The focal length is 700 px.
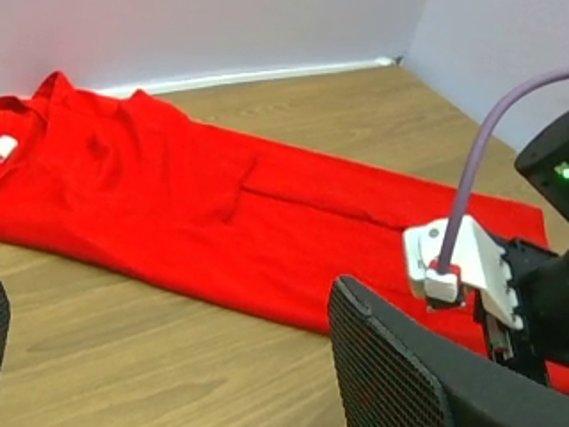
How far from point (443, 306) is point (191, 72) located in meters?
0.543

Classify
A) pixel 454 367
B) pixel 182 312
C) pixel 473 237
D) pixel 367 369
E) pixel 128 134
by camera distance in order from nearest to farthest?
pixel 454 367, pixel 367 369, pixel 473 237, pixel 182 312, pixel 128 134

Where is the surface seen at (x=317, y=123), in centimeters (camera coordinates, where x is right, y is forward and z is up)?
(3.9, 87.5, 11.1)

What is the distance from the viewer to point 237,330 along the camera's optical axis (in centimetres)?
57.8

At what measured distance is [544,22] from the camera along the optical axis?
93.0cm

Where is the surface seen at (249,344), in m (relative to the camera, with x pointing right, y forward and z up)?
(-0.029, 0.569, -0.106)

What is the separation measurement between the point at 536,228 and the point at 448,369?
763 mm

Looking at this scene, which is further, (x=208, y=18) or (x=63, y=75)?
(x=208, y=18)

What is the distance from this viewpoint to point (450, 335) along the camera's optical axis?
2.103ft

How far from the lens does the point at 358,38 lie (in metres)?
1.029

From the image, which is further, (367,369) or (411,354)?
(367,369)

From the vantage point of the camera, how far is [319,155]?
0.805m

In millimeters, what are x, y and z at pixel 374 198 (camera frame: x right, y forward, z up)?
(95, 771, 17)

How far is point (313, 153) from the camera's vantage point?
80.6 centimetres

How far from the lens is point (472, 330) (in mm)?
654

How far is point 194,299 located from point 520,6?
2.063ft

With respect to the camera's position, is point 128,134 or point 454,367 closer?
point 454,367

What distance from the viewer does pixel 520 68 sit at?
3.187 feet

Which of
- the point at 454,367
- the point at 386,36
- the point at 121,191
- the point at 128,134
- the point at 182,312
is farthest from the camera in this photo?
the point at 386,36

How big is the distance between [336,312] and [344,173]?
64.7 cm

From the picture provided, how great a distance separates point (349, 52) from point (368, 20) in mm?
52

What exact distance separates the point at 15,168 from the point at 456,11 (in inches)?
26.91

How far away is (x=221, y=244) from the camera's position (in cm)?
64.2
